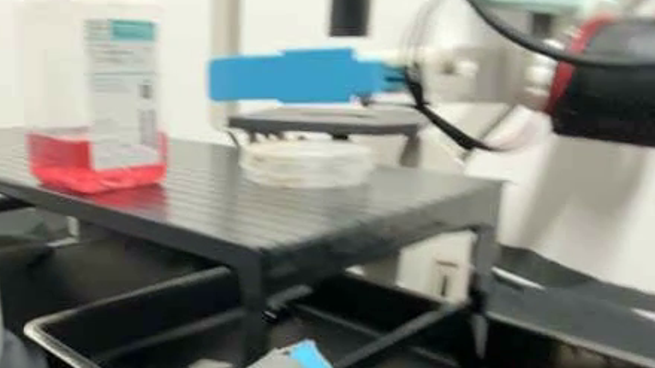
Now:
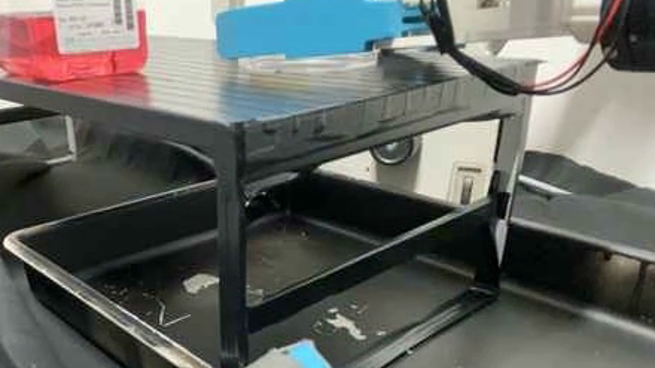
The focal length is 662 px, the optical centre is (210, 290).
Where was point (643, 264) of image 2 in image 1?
[606, 359]
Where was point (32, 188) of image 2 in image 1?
[40, 272]
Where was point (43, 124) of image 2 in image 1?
[49, 211]
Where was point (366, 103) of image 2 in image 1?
[364, 224]
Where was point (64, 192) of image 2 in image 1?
[71, 277]
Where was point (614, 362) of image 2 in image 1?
out of view
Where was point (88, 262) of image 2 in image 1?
[102, 347]
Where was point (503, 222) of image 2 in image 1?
[484, 318]
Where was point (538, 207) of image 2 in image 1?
[512, 301]
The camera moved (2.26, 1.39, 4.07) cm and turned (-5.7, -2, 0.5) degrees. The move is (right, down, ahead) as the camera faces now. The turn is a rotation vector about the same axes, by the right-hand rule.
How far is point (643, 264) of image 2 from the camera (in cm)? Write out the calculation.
Same point in image 1: (606, 359)
Lens distortion: too large to triangulate
Depth ≈ 38.9 cm
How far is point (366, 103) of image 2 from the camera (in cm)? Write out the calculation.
Same point in image 1: (364, 224)
Lens distortion: small
Without the rotation = (364, 224) rotated by (5.7, 2, -0.5) degrees = (390, 154)
Parallax in y = 154 − 103 = 51 px
Pixels from centre = 154 − 290 = -136 px
Depth = (focal length × move down − pixels from centre × move ahead) ÷ parallax = (662 × 1.39 − (-136) × 4.07) ÷ 51 = (920.18 − (-553.52)) ÷ 51 = 1473.7 ÷ 51 = 28.9 cm
